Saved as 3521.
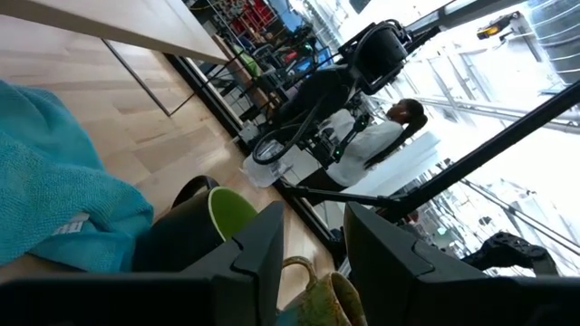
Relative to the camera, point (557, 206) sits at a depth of 3.60 meters.
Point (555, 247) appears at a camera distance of 3.67 meters.
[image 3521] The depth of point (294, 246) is 0.64 meters.
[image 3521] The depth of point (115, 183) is 0.26 meters.
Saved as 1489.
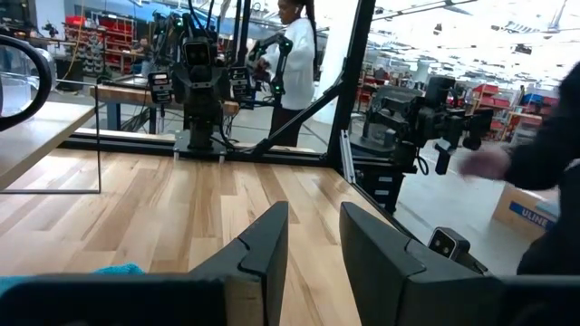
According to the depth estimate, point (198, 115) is 0.71 meters from the camera.
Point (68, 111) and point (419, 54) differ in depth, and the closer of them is point (68, 111).
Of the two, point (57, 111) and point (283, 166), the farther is point (283, 166).
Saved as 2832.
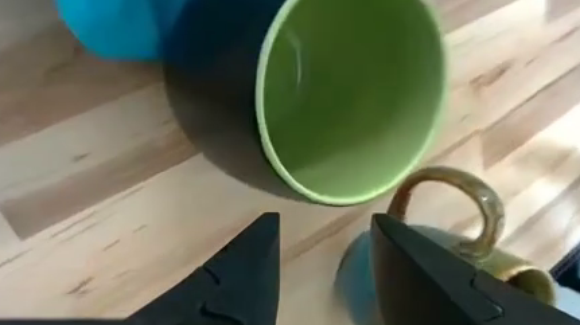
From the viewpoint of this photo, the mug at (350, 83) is 0.22 meters away.
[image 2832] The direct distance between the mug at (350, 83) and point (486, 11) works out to 0.19 meters.
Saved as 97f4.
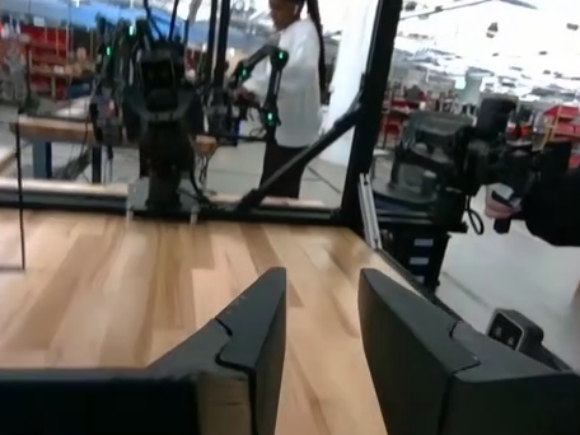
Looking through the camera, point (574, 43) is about 4.23 meters away.
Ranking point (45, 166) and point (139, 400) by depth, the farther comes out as point (45, 166).
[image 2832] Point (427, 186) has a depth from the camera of 0.36 meters.
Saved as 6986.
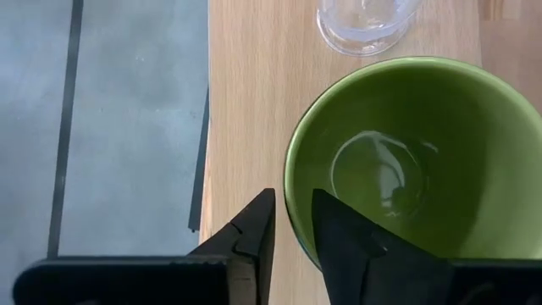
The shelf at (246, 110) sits 0.22 meters from the camera.
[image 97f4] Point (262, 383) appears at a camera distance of 0.06 meters.
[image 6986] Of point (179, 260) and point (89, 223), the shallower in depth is point (179, 260).
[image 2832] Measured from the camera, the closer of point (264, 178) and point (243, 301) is point (243, 301).
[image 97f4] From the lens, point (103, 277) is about 0.51 meters away.
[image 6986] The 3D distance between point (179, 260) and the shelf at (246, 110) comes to 0.19 meters.
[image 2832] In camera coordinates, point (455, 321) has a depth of 0.06 meters.
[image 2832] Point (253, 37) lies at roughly 0.14 meters from the camera.
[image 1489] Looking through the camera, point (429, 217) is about 2.63 meters away.
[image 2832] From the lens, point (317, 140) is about 0.22 meters away.
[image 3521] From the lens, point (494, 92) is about 3.66 meters away.
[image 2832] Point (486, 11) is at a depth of 0.34 meters.
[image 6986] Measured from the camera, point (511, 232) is 0.11 meters away.
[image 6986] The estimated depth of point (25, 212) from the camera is 1.33 meters.
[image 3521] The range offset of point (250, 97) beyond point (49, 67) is 1.34 meters.
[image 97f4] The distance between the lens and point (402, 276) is 0.65 meters.
